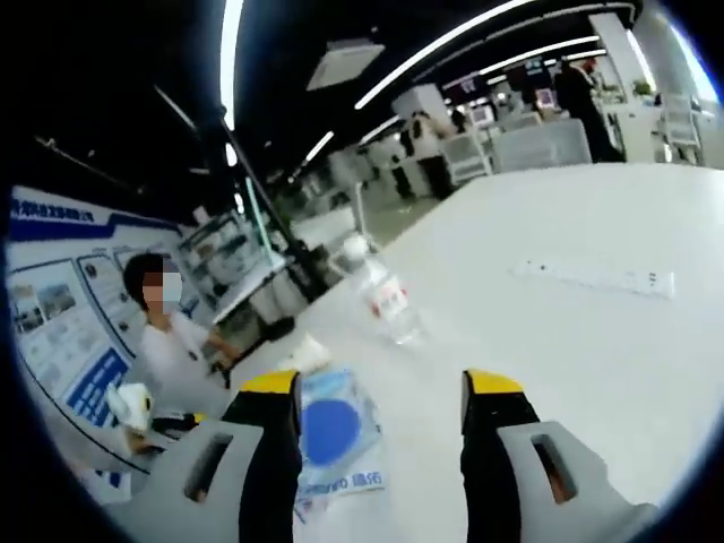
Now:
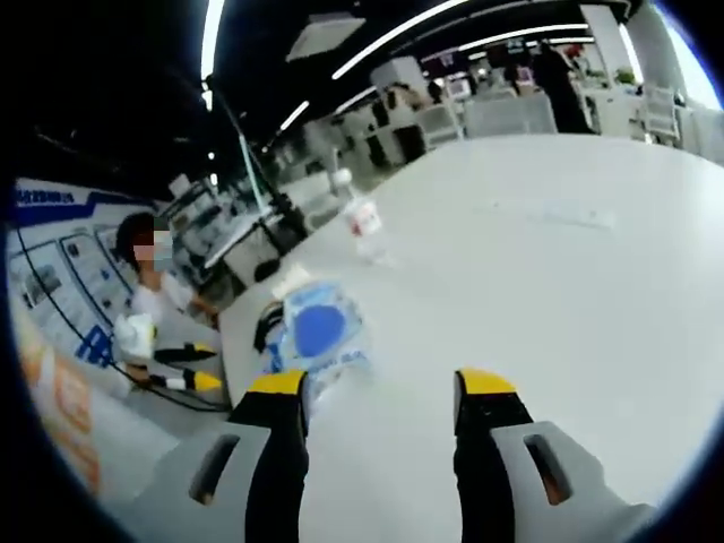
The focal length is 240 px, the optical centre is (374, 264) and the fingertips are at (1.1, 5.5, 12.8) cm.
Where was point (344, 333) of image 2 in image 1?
[358, 440]
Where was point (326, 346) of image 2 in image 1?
[337, 455]
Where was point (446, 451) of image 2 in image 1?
out of view
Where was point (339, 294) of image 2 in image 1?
[354, 387]
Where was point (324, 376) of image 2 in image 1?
[332, 495]
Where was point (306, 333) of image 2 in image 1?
[315, 432]
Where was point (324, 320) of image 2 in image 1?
[336, 418]
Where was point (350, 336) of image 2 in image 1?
[365, 447]
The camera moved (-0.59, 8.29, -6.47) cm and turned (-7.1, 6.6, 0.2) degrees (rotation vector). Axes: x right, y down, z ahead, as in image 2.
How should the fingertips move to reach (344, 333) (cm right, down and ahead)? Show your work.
Same point in image 1: (358, 440)
Lens distortion: too large to triangulate
Depth by eye ≈ 29.8 cm
Right of the camera ≈ -3.9 cm
Down from the camera ≈ 8.9 cm
Offset = (right, down, depth) - fingertips = (-3.9, 8.9, 29.8) - (1.1, 5.5, 12.8) = (-5.0, 3.4, 17.0) cm
Between the fingers? no
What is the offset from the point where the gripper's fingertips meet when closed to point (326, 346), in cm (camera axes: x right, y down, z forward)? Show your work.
Same point in image 1: (337, 455)
Lens distortion: too large to triangulate
Depth by eye ≈ 28.3 cm
Right of the camera ≈ -6.0 cm
Down from the camera ≈ 10.3 cm
Offset = (right, down, depth) - fingertips = (-6.0, 10.3, 28.3) - (1.1, 5.5, 12.8) = (-7.1, 4.8, 15.5) cm
Between the fingers? no
